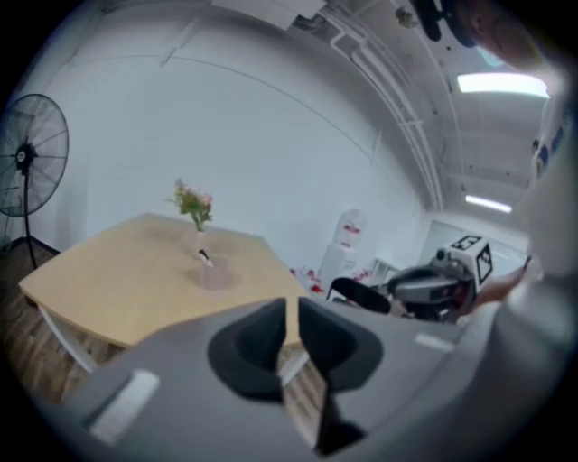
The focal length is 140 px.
Prompt: Work out whether the pen holder or point (256, 244) is the more distant one.
Response: Point (256, 244) is further.

